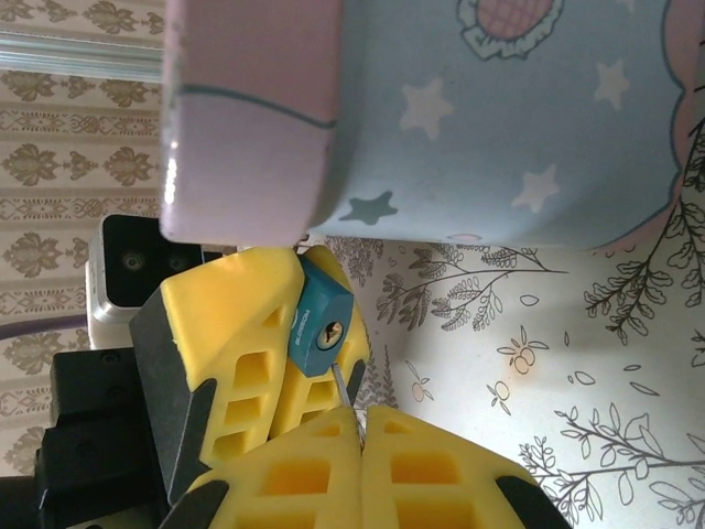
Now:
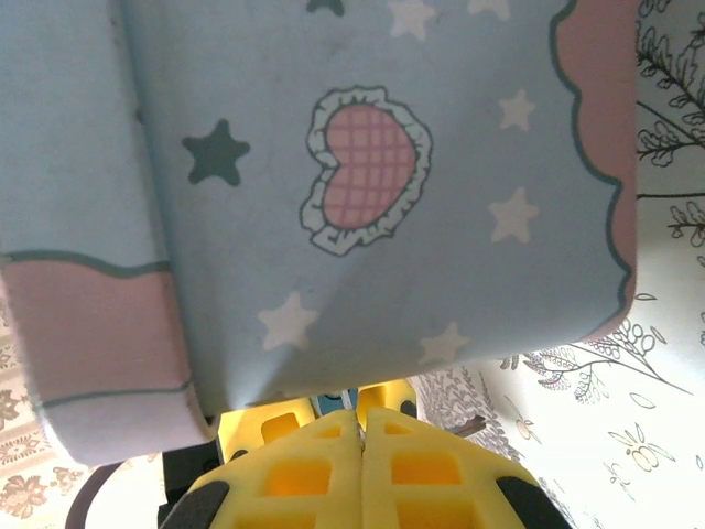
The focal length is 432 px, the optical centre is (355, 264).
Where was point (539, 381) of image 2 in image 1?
[442, 327]
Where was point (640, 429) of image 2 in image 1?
[524, 330]
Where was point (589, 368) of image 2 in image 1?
[489, 289]
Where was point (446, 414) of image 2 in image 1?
hidden
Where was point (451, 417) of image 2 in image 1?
hidden
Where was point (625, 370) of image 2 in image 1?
[519, 276]
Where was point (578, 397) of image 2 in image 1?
[476, 325]
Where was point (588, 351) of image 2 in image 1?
[491, 270]
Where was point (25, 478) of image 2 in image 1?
out of view
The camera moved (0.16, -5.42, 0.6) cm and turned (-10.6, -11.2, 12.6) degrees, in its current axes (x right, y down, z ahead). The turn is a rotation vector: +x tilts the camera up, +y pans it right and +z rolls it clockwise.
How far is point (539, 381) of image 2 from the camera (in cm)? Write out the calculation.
Match in image 1: (442, 327)
Lens distortion: small
Corrected for the turn = (442, 327) rotated by (10.6, 11.2, -12.6) degrees = (537, 217)
Shift in y = 217 - 381 = -164 px
Pixels from centre = 217 - 264 = -47 px
Depth = (focal length × move down - pixels from centre × move ahead) / shift = (432 × (-5.42) - (-47) × 0.6) / (-164) = (-2341.44 - (-28.2)) / (-164) = -2313.24 / (-164) = 14.1 cm
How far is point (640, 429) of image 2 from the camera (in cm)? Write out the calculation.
Match in image 1: (524, 330)
Lens distortion: small
Corrected for the turn = (524, 330) rotated by (10.6, 11.2, -12.6) degrees = (632, 200)
Shift in y = 200 - 429 = -229 px
Pixels from centre = 200 - 264 = -64 px
Depth = (focal length × move down - pixels from centre × move ahead) / shift = (432 × (-5.42) - (-64) × 0.6) / (-229) = (-2341.44 - (-38.4)) / (-229) = -2303.04 / (-229) = 10.1 cm
